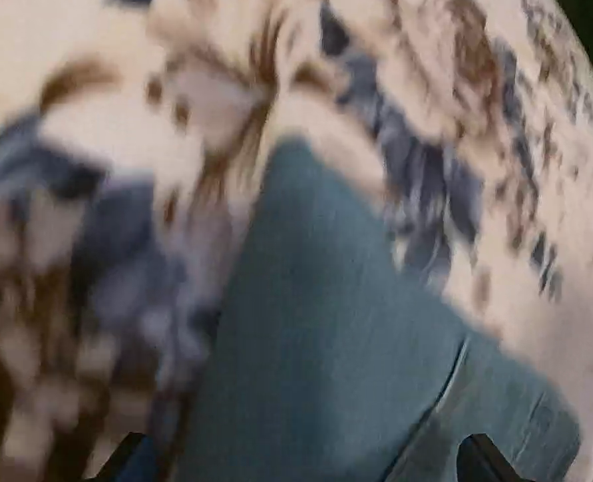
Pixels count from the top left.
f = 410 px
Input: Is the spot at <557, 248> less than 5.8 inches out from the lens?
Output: No.
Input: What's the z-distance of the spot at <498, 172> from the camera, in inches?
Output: Approximately 10.4 inches.
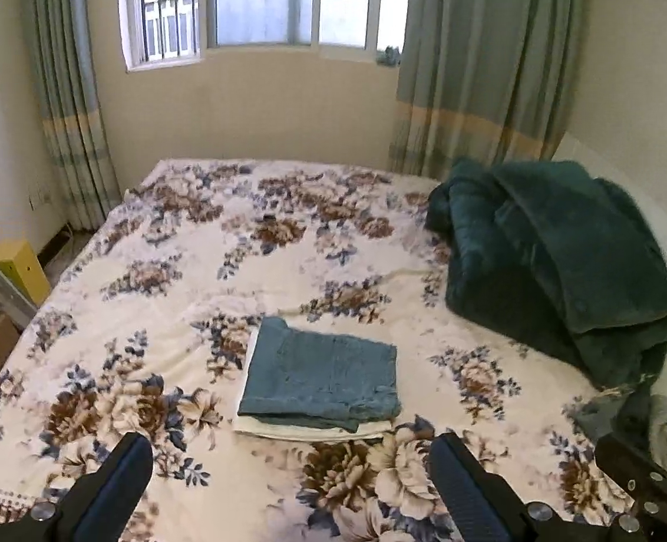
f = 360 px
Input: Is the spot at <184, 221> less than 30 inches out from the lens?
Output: No.
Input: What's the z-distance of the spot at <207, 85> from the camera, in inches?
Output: Approximately 61.9 inches.
